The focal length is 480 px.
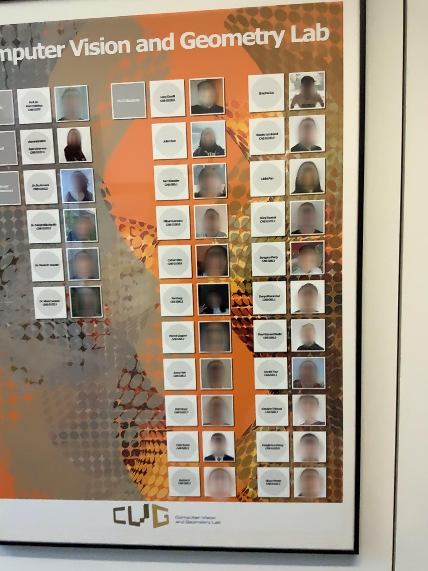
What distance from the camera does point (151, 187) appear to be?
1.06m

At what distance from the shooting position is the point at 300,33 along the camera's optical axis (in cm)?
100

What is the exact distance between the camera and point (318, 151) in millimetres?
1025

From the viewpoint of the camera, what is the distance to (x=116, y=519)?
3.85ft

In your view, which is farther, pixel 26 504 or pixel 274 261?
pixel 26 504

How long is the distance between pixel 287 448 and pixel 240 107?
779 millimetres

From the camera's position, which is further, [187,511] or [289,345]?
[187,511]

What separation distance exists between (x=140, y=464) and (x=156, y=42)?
96cm

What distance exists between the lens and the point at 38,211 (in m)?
1.09

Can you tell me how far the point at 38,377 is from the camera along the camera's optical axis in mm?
1140

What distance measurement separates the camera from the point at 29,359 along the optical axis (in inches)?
44.8

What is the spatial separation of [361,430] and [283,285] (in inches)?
15.6

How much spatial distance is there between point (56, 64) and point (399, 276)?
0.89 metres

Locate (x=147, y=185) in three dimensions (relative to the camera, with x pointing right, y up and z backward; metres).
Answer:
(-0.15, 0.21, -1.06)

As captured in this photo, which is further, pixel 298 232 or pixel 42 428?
pixel 42 428

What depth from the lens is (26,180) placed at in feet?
3.55

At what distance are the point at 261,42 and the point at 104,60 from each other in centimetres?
34

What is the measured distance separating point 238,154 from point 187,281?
303 mm

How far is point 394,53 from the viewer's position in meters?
1.01

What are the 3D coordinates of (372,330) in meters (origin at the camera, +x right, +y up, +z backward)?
(0.36, -0.12, -1.09)

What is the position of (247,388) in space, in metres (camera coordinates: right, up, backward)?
(0.08, -0.25, -1.10)
